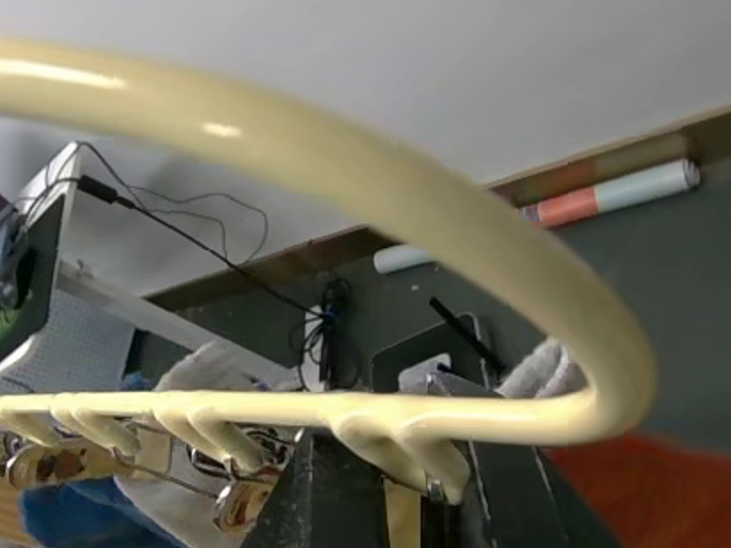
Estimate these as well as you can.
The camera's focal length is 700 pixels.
**Could you tell me how far apart the spot at pixel (48, 261) and the spot at pixel (476, 547) really are?**
102.3 cm.

**I'd like the distance from the camera to the spot at pixel (398, 433).**
7.0 cm.

**What depth would a depth sensor at the camera report for the spot at pixel (538, 422)?**
6.3 cm.

**please estimate depth for the spot at pixel (377, 481)**
7.1 cm.

